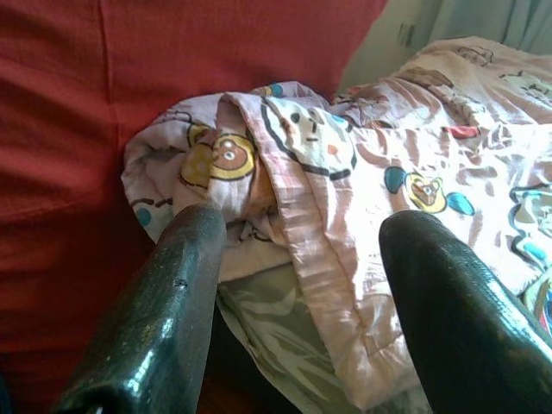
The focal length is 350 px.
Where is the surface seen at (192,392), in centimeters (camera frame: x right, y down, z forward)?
(-1.7, 3.7, 7.0)

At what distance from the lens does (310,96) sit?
31.70 inches

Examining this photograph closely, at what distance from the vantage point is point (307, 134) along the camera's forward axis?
48.3 cm

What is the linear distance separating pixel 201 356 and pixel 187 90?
54.1 centimetres

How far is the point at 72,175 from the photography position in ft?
1.505

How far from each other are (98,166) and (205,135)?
0.158m

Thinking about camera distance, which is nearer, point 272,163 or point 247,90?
point 272,163

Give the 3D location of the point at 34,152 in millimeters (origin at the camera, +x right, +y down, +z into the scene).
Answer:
(-286, -65, 404)

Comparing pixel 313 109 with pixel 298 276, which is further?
pixel 313 109

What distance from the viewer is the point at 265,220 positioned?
454 mm

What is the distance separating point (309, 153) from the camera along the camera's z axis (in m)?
0.462

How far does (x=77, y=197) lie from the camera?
1.571 feet

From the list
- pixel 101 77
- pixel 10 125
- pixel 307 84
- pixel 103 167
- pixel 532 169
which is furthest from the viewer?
pixel 307 84

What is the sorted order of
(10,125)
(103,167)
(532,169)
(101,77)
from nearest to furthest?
(10,125) → (101,77) → (103,167) → (532,169)

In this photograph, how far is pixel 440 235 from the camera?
0.080 metres

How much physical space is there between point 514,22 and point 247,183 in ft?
4.715

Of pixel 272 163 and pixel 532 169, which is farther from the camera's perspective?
pixel 532 169

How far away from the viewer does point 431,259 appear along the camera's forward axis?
0.244 ft

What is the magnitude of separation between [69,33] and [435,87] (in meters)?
0.825

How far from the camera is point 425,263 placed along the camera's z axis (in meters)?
0.077

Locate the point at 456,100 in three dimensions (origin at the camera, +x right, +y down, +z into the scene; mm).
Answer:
(421, -253, 817)

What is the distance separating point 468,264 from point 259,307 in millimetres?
434

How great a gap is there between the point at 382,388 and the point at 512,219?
322mm
